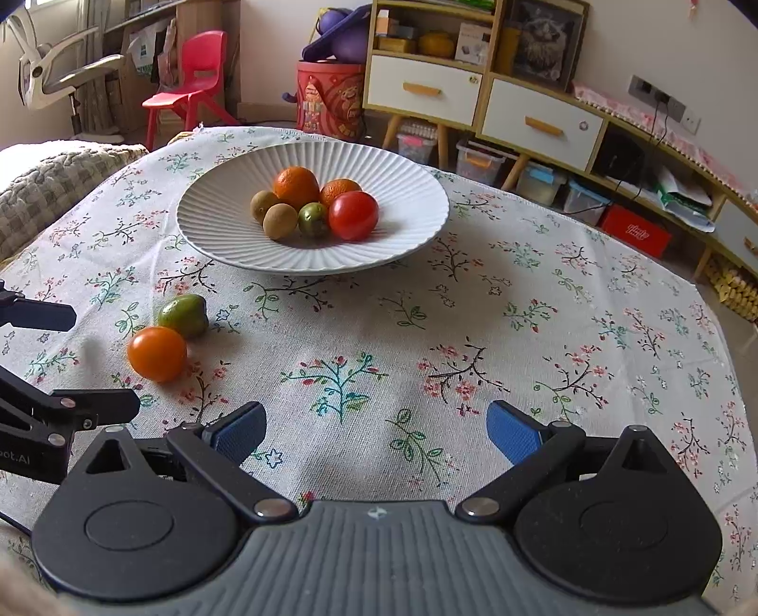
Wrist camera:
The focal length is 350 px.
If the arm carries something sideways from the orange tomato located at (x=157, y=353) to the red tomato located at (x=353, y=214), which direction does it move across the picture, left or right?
Right.
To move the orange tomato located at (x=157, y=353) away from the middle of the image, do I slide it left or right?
Left.
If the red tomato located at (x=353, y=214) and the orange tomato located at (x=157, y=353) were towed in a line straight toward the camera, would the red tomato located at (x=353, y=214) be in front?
No.
